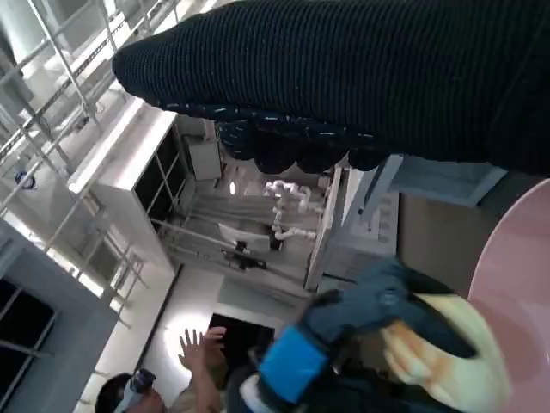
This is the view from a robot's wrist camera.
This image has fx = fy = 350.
The surface at x=442, y=153 is at a depth of 10.4 cm.
The range from the camera to the surface at x=461, y=114 is 9.4 cm.
As the crow flies, the surface at x=271, y=29 to the surface at x=255, y=60 is 1.0 cm.
The camera sees the surface at x=168, y=52 at a depth of 11.1 cm.
In this image, the depth of the surface at x=180, y=100 is roughly 11.6 cm.
The real-world distance between the surface at x=461, y=114 and the surface at x=442, y=153 is approximately 1.4 cm.
